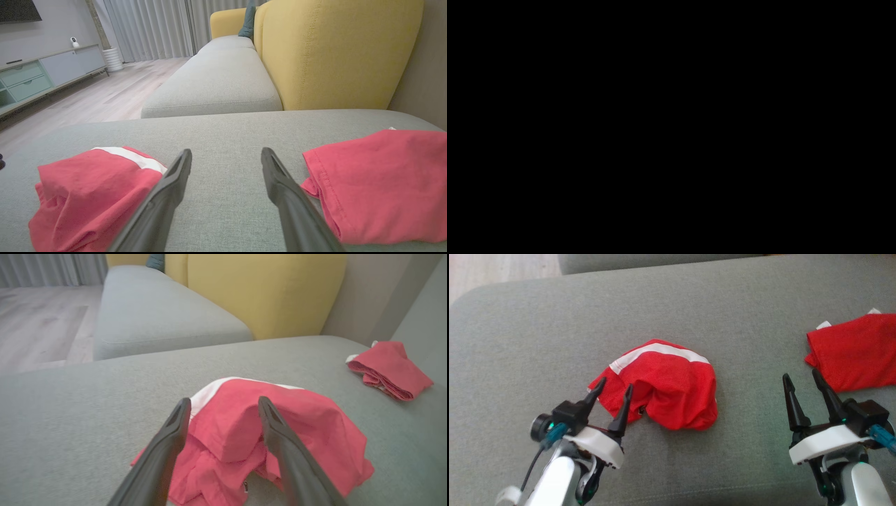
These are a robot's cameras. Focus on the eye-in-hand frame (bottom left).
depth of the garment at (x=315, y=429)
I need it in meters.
0.14
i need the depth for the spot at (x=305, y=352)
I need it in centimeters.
43
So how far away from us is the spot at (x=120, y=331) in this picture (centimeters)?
51
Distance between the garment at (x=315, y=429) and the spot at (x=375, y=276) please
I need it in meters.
0.78
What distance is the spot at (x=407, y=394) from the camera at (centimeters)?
30
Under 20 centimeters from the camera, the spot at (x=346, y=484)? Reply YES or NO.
YES.
